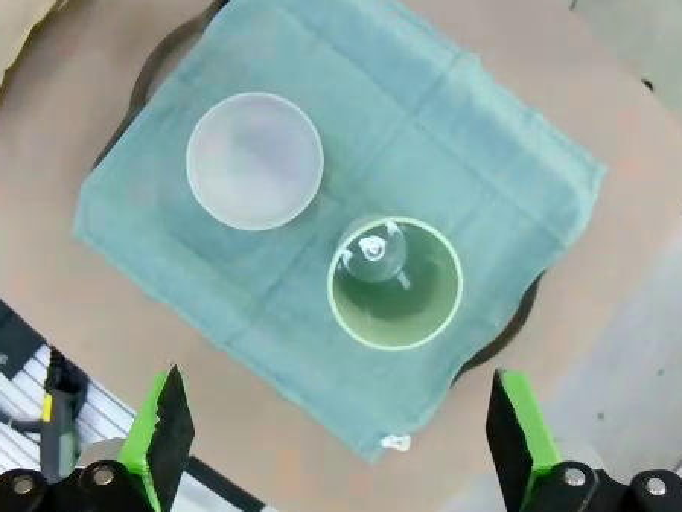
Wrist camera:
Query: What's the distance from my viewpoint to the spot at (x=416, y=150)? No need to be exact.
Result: 49 centimetres
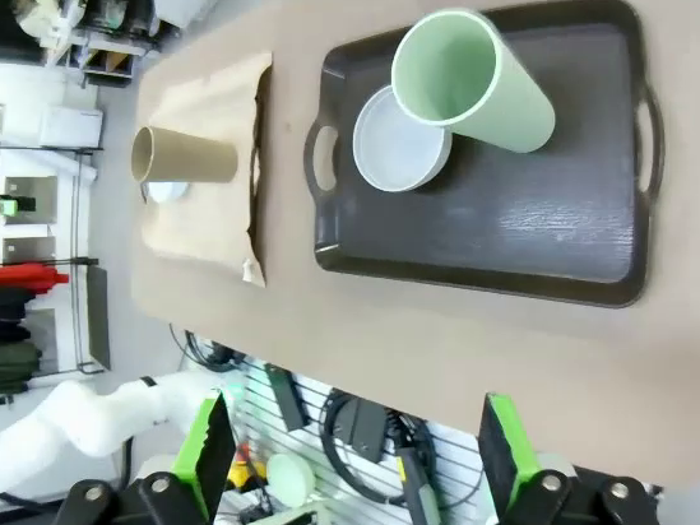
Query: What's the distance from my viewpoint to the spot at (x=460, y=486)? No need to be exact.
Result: 64 centimetres
